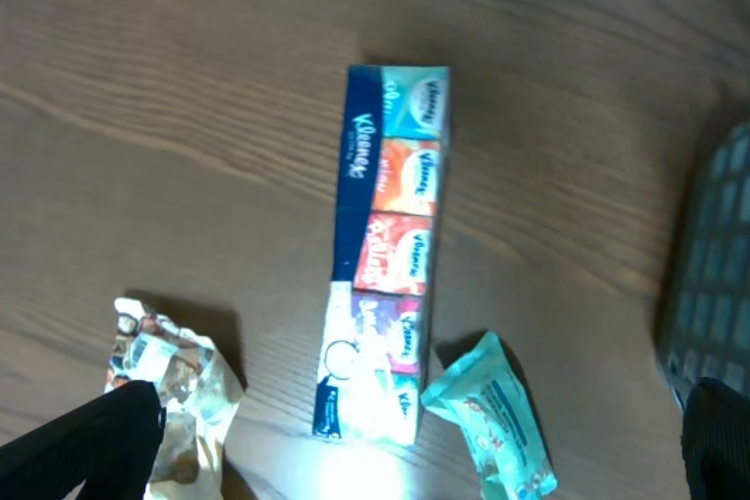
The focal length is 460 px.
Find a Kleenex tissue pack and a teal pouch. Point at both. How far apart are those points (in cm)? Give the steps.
Kleenex tissue pack: at (393, 160), depth ≈ 32.1 cm
Teal pouch: at (478, 399), depth ≈ 31.8 cm
Gap across the image ≈ 17.6 cm
Depth gap = 32.1 - 31.8 = 0.3 cm
Distance = √(gap across the image² + depth gap²) = √(17.6² + 0.3²) = 17.6 cm
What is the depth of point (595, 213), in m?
0.366
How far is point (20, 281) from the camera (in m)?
0.404
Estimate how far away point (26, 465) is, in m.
0.063
